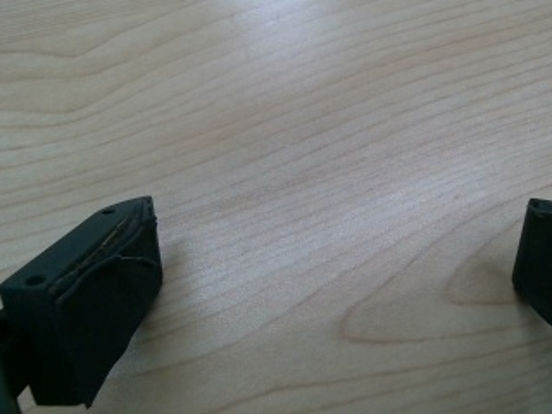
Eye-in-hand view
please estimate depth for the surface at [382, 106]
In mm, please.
118 millimeters
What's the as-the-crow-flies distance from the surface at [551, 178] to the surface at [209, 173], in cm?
10 centimeters
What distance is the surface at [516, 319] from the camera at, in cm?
9 centimeters
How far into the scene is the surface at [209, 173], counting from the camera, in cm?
11 centimeters
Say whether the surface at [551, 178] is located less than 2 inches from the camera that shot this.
no
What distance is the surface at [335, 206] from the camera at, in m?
0.10 meters
